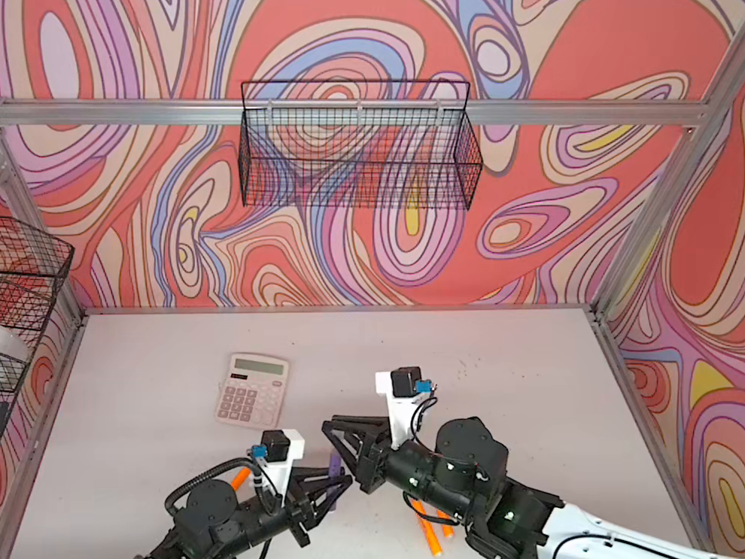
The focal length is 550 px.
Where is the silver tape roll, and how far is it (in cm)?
(2, 341), 74.6 cm
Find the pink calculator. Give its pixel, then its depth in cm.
(250, 393), 106.3 cm
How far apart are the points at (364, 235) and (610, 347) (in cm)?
61.8
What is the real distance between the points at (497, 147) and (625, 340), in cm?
53.6
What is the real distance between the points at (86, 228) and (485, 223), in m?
0.813
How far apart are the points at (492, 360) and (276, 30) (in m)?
0.735
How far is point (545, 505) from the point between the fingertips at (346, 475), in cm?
26.3
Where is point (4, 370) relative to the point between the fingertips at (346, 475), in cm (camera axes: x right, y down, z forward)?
-46.1, -14.2, -0.6
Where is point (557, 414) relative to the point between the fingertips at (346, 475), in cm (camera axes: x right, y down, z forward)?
42.7, -5.2, 32.4
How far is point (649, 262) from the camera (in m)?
1.135
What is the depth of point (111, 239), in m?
1.130
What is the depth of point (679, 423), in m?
1.024
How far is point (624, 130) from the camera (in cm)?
99.2
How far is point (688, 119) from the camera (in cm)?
93.7
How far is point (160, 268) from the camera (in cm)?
118.8
